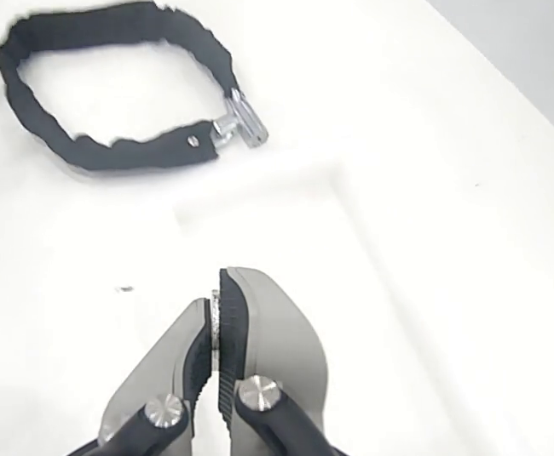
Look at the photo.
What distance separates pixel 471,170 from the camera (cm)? Estimated at 35.9 cm.
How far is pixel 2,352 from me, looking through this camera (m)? About 0.240 m from the camera.
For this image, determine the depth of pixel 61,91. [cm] Maybe 36.9 cm.
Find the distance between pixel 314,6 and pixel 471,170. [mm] Looks like 222 mm.
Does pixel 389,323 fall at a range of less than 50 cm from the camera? Yep.
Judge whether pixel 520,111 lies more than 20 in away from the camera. Nope.
